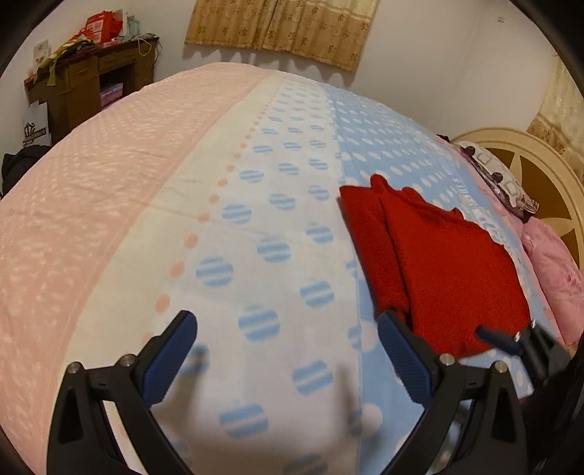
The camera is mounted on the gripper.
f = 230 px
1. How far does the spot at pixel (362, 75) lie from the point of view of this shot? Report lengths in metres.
1.456 m
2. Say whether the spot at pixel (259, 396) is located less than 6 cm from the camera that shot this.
no
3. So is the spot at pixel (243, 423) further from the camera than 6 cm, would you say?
yes
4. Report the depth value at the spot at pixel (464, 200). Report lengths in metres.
0.445 m
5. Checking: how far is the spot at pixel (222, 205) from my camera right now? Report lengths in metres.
0.222 m
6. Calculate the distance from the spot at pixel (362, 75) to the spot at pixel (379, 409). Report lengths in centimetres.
222.7 cm
